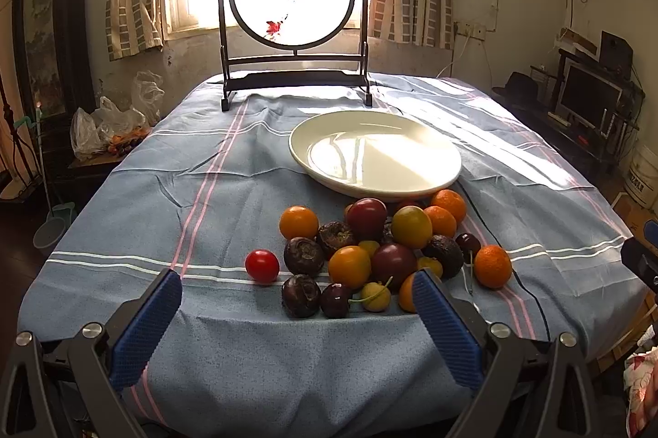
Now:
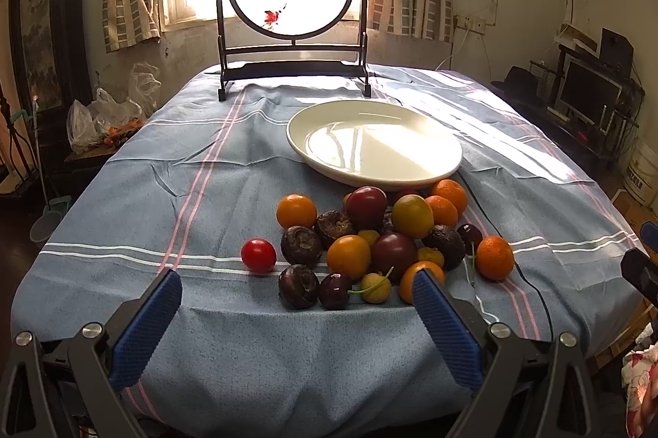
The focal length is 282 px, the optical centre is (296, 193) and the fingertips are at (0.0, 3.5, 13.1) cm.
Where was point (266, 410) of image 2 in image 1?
[269, 415]
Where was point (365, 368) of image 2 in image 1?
[365, 373]
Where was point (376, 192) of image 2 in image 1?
[376, 203]
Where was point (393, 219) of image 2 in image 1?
[392, 230]
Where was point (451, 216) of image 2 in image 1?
[450, 226]
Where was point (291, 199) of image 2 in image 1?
[294, 210]
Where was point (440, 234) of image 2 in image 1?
[438, 244]
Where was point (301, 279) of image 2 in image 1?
[303, 289]
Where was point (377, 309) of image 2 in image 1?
[377, 318]
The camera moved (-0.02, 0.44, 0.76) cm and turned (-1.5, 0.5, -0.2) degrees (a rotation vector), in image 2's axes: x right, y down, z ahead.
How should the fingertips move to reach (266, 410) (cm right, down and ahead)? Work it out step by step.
Match in image 1: (269, 415)
Lens distortion: too large to triangulate
Depth ≈ 14.0 cm
Right of the camera ≈ -1.9 cm
Down from the camera ≈ 13.9 cm
From the fingertips = (right, down, depth) - fingertips = (-1.9, 13.9, 14.0) - (0.0, 3.5, 13.1) = (-1.9, 10.4, 0.9) cm
Between the fingers? no
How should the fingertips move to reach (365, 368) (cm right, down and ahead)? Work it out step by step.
Match in image 1: (365, 373)
Lens distortion: too large to triangulate
Depth ≈ 15.5 cm
Right of the camera ≈ 4.5 cm
Down from the camera ≈ 11.5 cm
From the fingertips = (right, down, depth) - fingertips = (4.5, 11.5, 15.5) - (0.0, 3.5, 13.1) = (4.5, 8.0, 2.4) cm
Between the fingers? no
